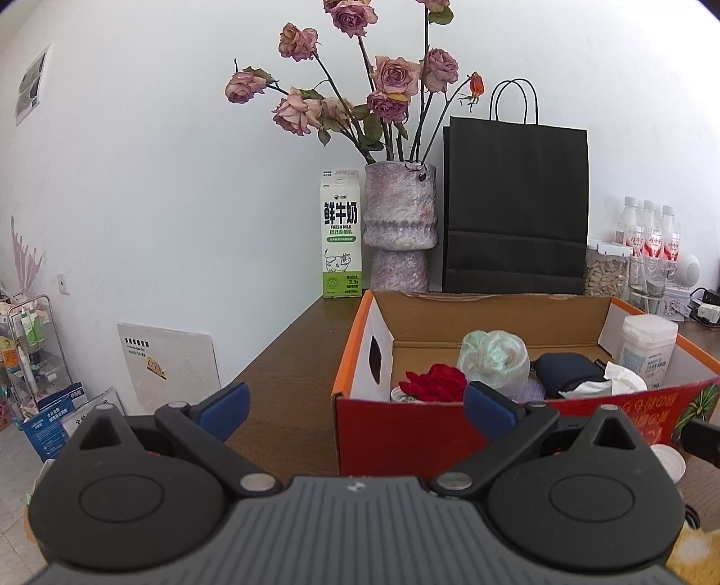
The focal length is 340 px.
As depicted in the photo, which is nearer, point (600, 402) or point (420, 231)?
point (600, 402)

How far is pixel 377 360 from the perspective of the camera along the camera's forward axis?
0.294 meters

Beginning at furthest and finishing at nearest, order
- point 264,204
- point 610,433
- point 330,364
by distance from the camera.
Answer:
1. point 264,204
2. point 330,364
3. point 610,433

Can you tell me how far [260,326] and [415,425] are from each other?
0.675 m

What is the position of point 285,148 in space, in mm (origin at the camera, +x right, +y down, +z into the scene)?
(-153, -328, 658)

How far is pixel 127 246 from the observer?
0.825 m

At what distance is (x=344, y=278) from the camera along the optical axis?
60.8 centimetres

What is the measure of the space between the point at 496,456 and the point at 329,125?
1.704 ft

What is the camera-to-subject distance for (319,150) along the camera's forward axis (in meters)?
0.646

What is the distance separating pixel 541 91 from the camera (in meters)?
0.508

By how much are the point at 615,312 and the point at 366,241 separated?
41.1 cm

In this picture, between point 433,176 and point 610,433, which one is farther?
point 433,176

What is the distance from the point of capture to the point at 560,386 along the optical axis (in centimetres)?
25.2

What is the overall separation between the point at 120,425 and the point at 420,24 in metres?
0.781

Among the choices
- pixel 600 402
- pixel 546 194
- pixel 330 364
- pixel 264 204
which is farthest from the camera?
pixel 264 204

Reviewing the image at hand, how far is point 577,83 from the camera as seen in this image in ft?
1.570

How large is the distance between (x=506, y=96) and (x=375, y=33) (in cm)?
30.3

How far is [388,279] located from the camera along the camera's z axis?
0.581m

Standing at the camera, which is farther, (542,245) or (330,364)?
(542,245)

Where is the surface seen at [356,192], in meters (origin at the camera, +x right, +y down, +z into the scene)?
(-0.001, -0.191, 0.568)

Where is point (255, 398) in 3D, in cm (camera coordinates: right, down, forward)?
(-9.6, 9.2, 29.8)

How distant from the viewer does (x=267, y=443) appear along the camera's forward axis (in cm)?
23.6

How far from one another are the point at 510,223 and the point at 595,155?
11.62 inches
